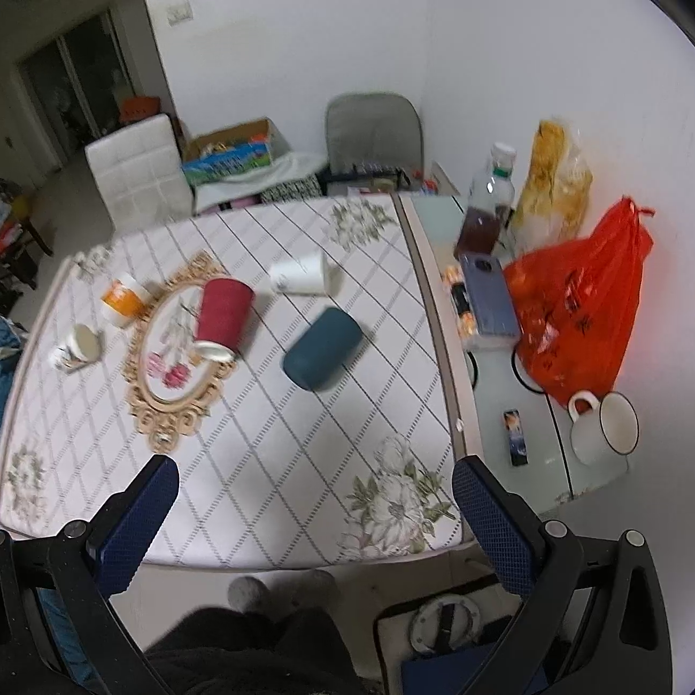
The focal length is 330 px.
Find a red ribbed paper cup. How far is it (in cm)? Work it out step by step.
Pixel: (223, 318)
Opposite edges: (216, 361), (232, 278)
Span in pixels = √((232 − 216)² + (361 − 278)²) = 85 px
True span ≈ 12.7 cm
Depth = focal length × true span / span in pixels = 330 × 12.7 / 85 = 49.3 cm
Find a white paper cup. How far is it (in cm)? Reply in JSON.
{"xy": [300, 274], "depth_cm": 50.0}
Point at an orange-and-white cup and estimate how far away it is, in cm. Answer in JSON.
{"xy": [122, 301], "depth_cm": 50.9}
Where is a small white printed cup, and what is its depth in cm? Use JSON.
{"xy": [74, 348], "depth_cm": 46.9}
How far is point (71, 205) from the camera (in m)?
2.33
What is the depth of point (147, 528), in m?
0.08
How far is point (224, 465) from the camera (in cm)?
42.1
